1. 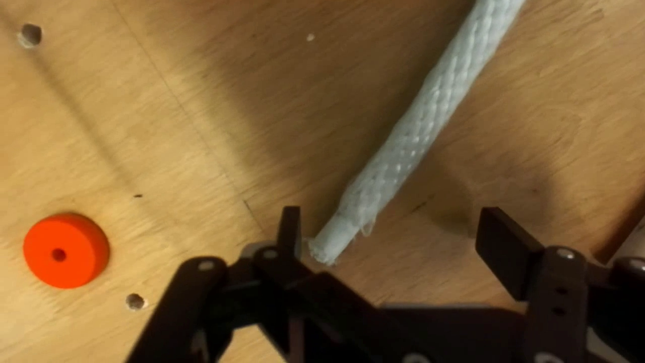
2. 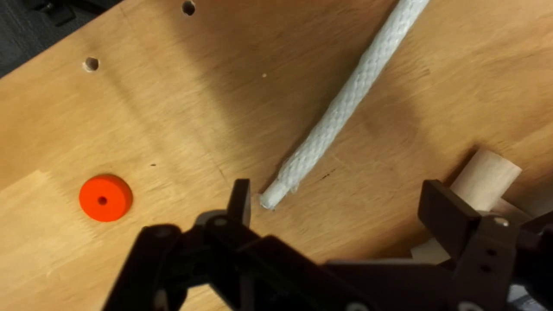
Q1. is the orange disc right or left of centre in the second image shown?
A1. left

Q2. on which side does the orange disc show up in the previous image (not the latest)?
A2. left

